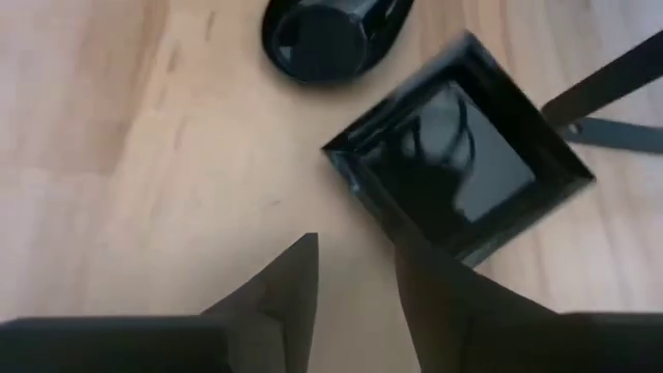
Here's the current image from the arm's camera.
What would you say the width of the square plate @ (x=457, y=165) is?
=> About 6.1 cm
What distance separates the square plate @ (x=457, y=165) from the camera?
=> About 11.5 cm
